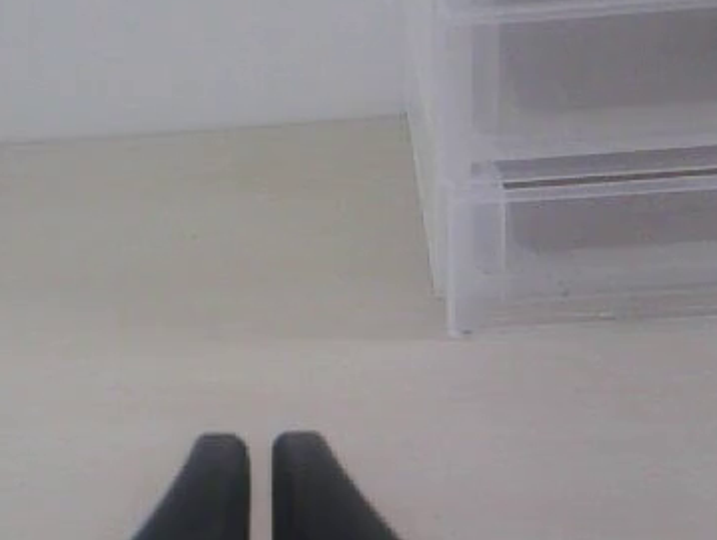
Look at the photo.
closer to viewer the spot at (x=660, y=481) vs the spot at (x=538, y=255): the spot at (x=660, y=481)
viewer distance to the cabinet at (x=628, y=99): 42.3 cm
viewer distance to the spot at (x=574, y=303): 46.4 cm
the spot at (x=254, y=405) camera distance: 42.1 cm
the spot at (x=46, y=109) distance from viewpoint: 67.2 cm
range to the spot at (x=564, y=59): 41.2 cm
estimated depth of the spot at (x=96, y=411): 42.1 cm
